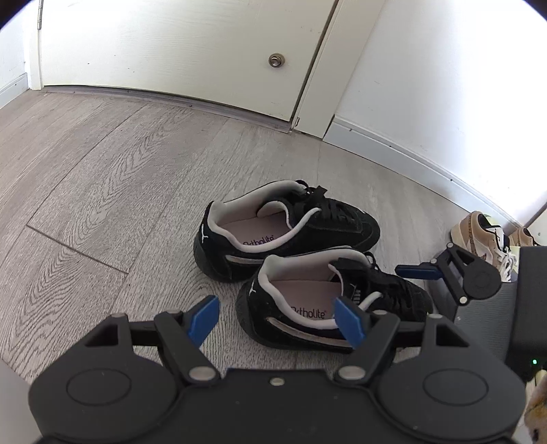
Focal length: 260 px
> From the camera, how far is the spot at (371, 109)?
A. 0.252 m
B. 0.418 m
B.
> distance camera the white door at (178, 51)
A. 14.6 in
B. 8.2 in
A.
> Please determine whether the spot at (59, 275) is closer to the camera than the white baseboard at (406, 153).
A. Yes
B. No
A.
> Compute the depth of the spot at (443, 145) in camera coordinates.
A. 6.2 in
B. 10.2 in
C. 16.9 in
C.
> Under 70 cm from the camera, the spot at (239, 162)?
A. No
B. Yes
B.
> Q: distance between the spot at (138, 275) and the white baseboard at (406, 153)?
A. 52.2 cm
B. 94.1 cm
A.
